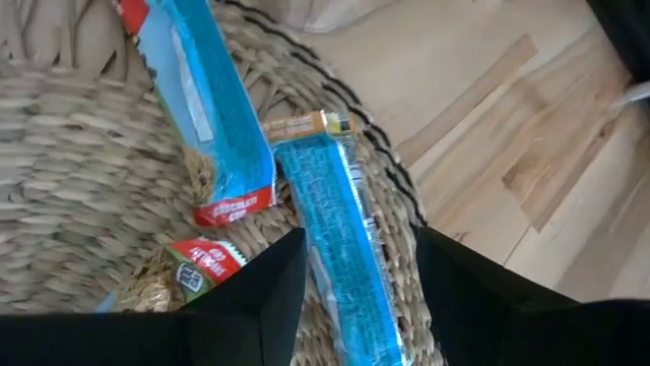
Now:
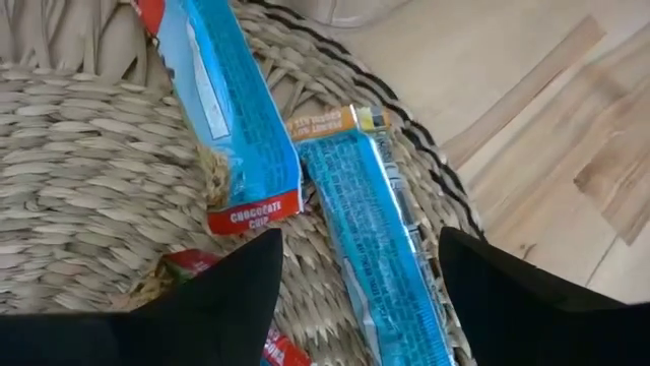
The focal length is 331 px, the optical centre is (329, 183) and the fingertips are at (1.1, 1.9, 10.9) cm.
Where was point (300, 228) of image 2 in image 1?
[272, 218]
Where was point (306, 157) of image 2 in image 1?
[281, 157]
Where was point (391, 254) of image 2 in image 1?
[352, 243]
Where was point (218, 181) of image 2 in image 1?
[205, 181]
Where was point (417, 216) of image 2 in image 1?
[373, 208]
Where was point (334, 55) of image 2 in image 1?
[306, 60]
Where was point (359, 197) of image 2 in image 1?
[326, 195]
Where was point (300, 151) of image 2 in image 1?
[275, 152]
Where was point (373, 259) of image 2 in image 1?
[337, 247]
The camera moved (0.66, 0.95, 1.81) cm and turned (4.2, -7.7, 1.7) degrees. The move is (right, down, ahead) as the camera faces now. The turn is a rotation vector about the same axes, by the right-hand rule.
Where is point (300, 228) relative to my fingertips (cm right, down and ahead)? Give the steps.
In image 1: (272, 218)
Lens distortion: small
Without the rotation = (272, 218) rotated by (-4.2, 7.7, -1.7) degrees = (318, 243)
Shift in x = 318 - 300 = 18 px
Pixels from centre = 318 - 329 = -11 px
Depth = (focal length * move right - pixels from centre * move ahead) / shift = (331 * 0.66 - (-11) * 1.81) / 18 = (218.46 - (-19.91)) / 18 = 238.37 / 18 = 13.2 cm
Right of the camera = (x - centre x) * depth / focal length = (300 - 329) * 13.2 / 331 = -1.2 cm
Down from the camera = (y - centre y) * depth / focal length = (228 - 183) * 13.2 / 331 = 1.8 cm
Offset = (right, down, depth) - fingertips = (-1.2, 1.8, 13.2) - (1.1, 1.9, 10.9) = (-2.3, -0.1, 2.3) cm
Is that point where the fingertips would close? no
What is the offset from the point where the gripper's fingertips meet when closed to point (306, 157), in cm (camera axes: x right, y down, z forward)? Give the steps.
In image 1: (281, 157)
Lens distortion: small
Without the rotation = (281, 157) rotated by (-4.2, 7.7, -1.7) degrees = (326, 182)
Shift in y = 182 - 157 = 25 px
Pixels from centre = 182 - 183 = -1 px
Depth = (focal length * move down - pixels from centre * move ahead) / shift = (331 * 0.95 - (-1) * 1.81) / 25 = (314.45 - (-1.81)) / 25 = 316.26 / 25 = 12.7 cm
Right of the camera = (x - centre x) * depth / focal length = (306 - 329) * 12.7 / 331 = -0.9 cm
Down from the camera = (y - centre y) * depth / focal length = (157 - 183) * 12.7 / 331 = -1.0 cm
Offset = (right, down, depth) - fingertips = (-0.9, -1.0, 12.7) - (1.1, 1.9, 10.9) = (-2.0, -2.9, 1.8) cm
Is that point where the fingertips would close? no
